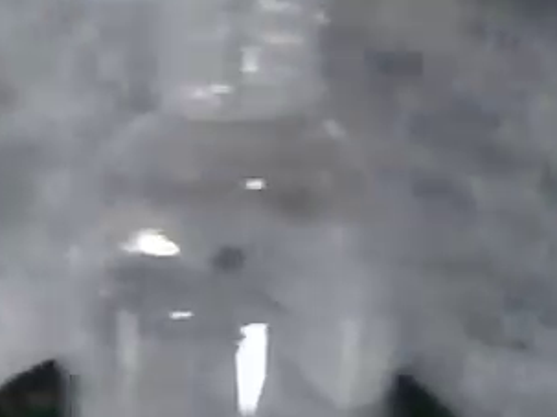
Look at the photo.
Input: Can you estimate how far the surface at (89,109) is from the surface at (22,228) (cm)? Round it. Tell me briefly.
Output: The straight-line distance between the surface at (22,228) and the surface at (89,109) is 2 cm.
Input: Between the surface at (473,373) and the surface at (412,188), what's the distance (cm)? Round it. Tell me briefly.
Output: The surface at (473,373) and the surface at (412,188) sit about 3 cm from each other.
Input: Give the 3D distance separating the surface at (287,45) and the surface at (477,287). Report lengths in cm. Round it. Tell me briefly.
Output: The 3D distance between the surface at (287,45) and the surface at (477,287) comes to 5 cm.
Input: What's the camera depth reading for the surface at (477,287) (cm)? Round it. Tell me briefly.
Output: From the viewpoint of this photo, the surface at (477,287) is 13 cm away.
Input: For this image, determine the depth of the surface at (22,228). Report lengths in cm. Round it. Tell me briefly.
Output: From where the picture was taken, the surface at (22,228) is about 12 cm away.
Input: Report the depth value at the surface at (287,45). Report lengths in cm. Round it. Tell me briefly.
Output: The surface at (287,45) appears at a camera distance of 12 cm.
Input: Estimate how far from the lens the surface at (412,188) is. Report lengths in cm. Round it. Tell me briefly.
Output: In this image, the depth of the surface at (412,188) is roughly 12 cm.
